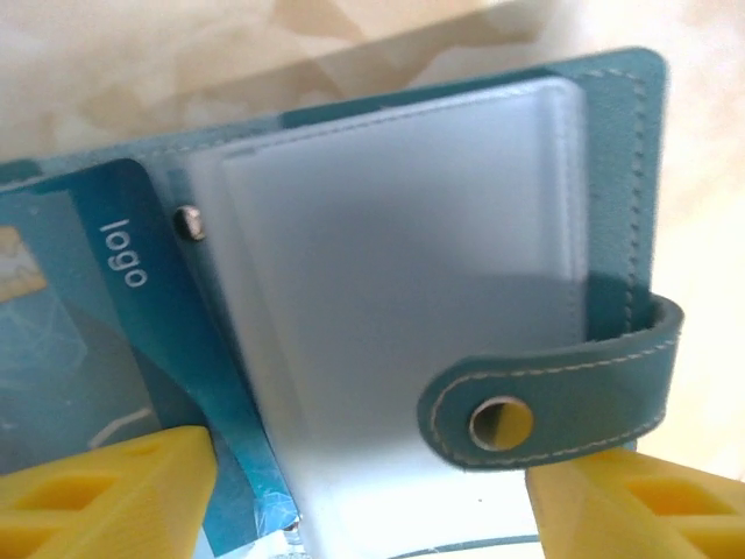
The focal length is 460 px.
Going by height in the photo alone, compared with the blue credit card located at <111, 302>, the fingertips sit lower.
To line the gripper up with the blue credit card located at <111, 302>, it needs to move 4 cm to the left.
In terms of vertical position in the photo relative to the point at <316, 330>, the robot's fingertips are further down.
